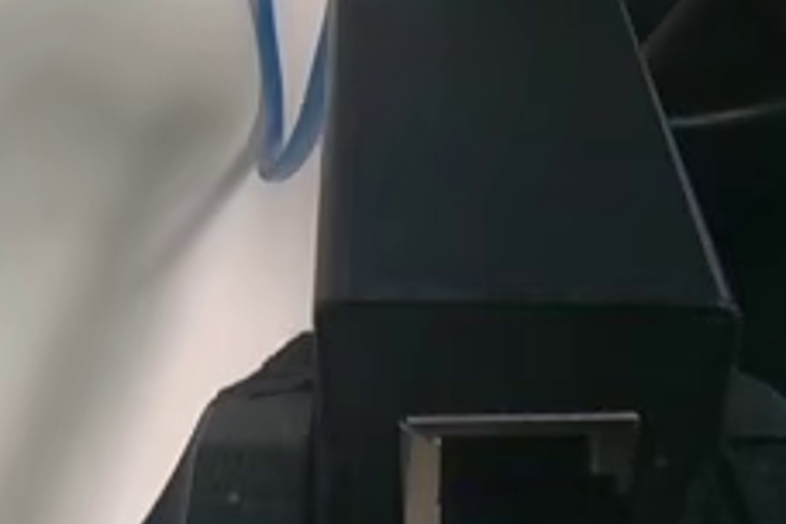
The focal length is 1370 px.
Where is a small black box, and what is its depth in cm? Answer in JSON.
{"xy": [522, 318], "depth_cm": 7.0}
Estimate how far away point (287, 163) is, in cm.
35.7
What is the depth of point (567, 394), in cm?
7.1
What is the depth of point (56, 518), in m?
0.230
